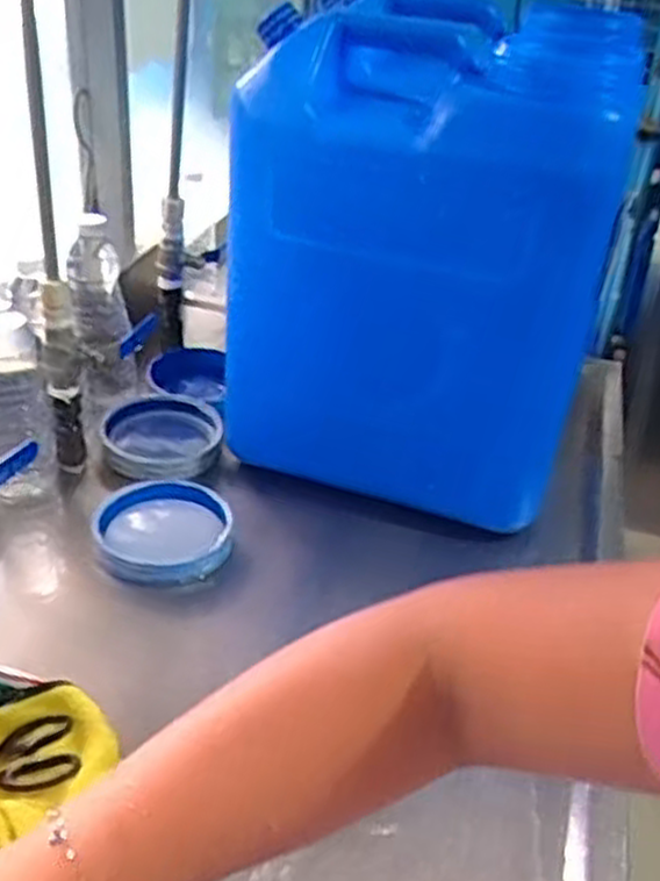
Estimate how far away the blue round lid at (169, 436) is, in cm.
93.4
